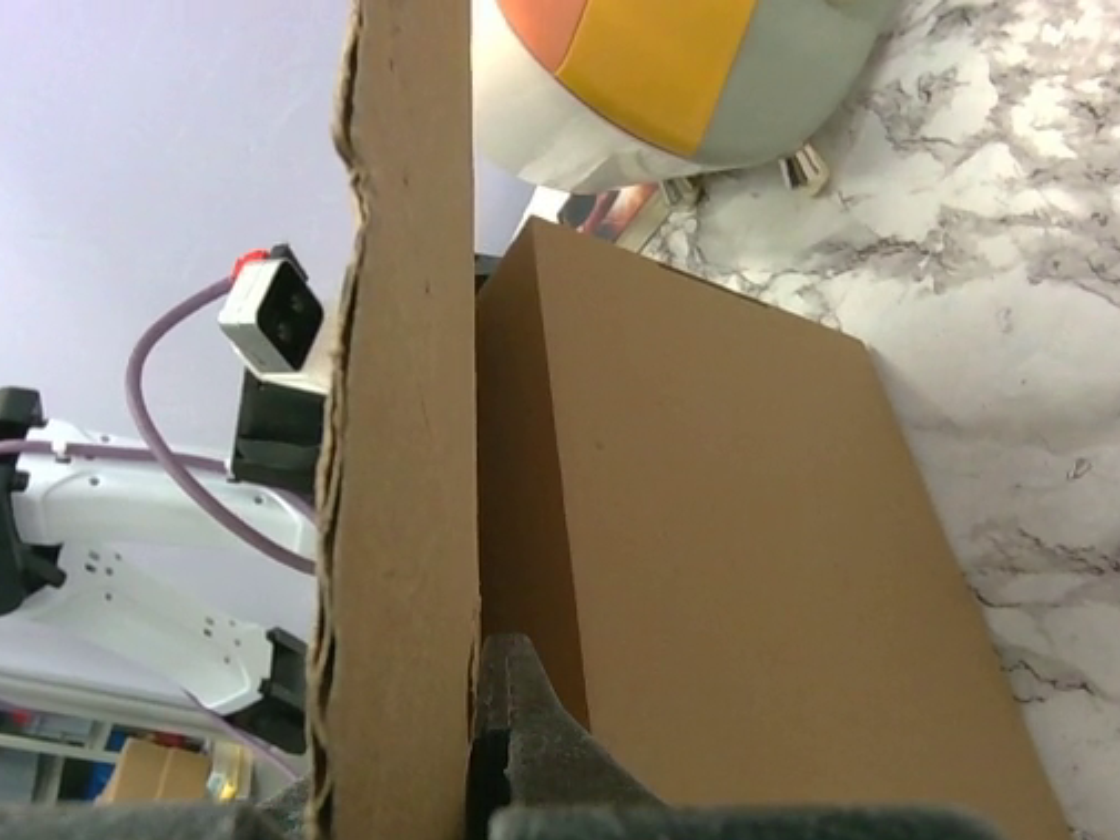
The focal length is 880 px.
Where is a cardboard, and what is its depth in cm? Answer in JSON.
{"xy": [151, 774], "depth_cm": 105.4}
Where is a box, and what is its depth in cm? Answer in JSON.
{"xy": [675, 488], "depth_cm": 26.5}
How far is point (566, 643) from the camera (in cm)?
21.8
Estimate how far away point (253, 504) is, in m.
0.526
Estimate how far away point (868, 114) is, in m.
0.471
